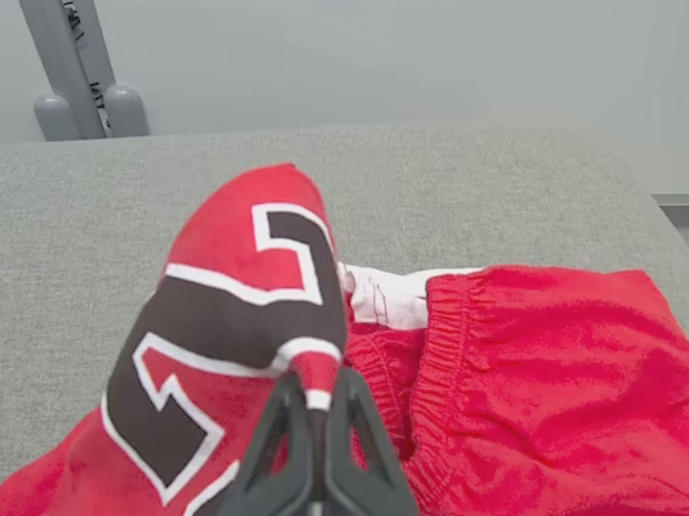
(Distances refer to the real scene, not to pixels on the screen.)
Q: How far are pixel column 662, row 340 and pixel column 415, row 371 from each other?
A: 4.0 inches.
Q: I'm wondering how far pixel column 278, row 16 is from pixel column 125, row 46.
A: 6.3 inches.
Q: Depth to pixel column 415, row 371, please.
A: 10.4 inches.
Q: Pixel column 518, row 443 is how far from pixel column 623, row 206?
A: 8.5 inches.
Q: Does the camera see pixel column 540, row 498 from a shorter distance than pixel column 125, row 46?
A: Yes.
